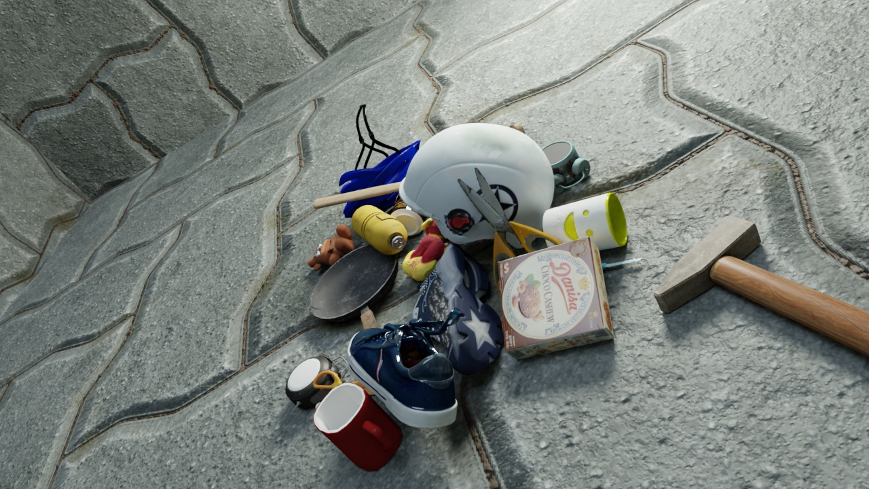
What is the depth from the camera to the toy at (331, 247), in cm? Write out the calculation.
Opposite edges: (351, 231), (313, 270)
True span across the line of sight ≈ 11.9 cm
Apparent span = √((351 − 313)² + (270 − 231)²) = 54 px
Focal length ≈ 620 px
Depth = focal length × true span / apparent span = 620 × 11.9 / 54 = 136.6 cm
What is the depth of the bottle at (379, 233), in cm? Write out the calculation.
Opposite edges: (355, 210), (404, 247)
True span across the line of sight ≈ 12.0 cm
Apparent span = √((404 − 355)² + (247 − 210)²) = 61 px
Depth = focal length × true span / apparent span = 620 × 12.0 / 61 = 122.0 cm
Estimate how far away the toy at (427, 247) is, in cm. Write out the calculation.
Opposite edges: (436, 222), (408, 276)
True span across the line of sight ≈ 11.3 cm
Apparent span = √((436 − 408)² + (276 − 222)²) = 61 px
Depth = focal length × true span / apparent span = 620 × 11.3 / 61 = 114.9 cm
